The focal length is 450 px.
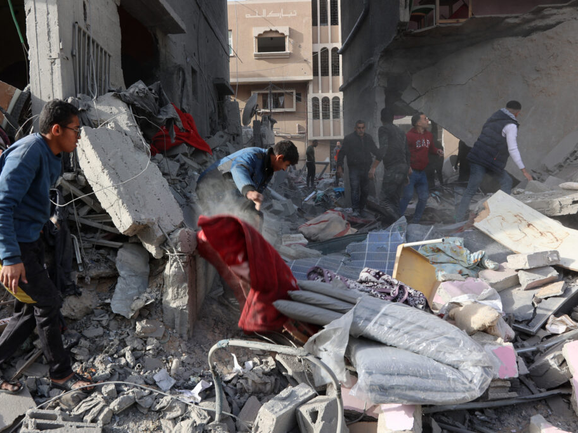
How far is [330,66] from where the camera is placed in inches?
1082

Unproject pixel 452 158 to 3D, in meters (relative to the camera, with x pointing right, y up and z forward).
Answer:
(4.47, 1.58, 12.37)

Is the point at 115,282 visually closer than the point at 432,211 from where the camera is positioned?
Yes

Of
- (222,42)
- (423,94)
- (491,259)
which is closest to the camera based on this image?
(491,259)

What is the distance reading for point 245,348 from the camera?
309 cm

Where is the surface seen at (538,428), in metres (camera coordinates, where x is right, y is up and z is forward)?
(1.43, -1.21, 2.61)

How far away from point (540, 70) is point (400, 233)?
565cm

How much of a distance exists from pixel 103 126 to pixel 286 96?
2440 centimetres

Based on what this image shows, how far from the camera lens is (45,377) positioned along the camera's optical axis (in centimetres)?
261

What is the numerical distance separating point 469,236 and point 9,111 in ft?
16.2

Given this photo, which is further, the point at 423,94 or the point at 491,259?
the point at 423,94

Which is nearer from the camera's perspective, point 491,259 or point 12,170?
point 12,170

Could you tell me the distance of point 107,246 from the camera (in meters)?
3.24

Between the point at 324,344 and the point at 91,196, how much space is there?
2015mm

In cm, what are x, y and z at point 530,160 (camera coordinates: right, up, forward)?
(462, 108, 870)

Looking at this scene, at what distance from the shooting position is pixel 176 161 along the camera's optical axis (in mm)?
5366

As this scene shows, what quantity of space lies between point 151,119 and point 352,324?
11.1 feet

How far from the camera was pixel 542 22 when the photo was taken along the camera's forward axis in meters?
8.19

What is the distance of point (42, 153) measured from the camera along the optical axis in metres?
2.34

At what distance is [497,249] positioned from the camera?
16.6ft

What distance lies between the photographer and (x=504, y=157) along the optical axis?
6.00 metres

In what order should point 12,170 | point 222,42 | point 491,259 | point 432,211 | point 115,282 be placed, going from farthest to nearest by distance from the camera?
point 222,42 > point 432,211 > point 491,259 > point 115,282 > point 12,170

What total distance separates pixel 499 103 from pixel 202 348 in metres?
8.28
